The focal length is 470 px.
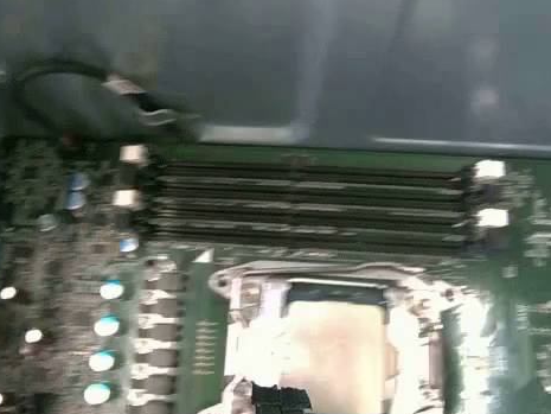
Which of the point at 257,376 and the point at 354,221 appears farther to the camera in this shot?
the point at 354,221

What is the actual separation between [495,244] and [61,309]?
183 millimetres

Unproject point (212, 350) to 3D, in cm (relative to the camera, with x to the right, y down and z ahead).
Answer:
(-2.6, 6.0, 19.1)

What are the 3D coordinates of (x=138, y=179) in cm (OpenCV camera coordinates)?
(-5.9, -1.2, 19.9)

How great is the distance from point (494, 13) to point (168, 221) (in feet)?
0.47

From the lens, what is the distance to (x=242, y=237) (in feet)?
0.67

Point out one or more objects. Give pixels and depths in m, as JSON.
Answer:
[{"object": "cpu", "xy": [330, 346], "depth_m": 0.184}]

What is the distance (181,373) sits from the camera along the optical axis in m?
0.19

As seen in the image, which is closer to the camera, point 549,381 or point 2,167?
point 549,381

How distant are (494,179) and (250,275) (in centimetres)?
10.7

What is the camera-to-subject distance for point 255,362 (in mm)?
185

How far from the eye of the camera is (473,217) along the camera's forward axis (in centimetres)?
19.7

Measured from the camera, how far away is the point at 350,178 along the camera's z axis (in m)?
0.21

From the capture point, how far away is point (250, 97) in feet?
0.62

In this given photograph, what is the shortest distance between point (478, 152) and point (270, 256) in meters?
0.10

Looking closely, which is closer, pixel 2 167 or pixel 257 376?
pixel 257 376

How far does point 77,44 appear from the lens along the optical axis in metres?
0.16

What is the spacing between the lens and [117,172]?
0.22m
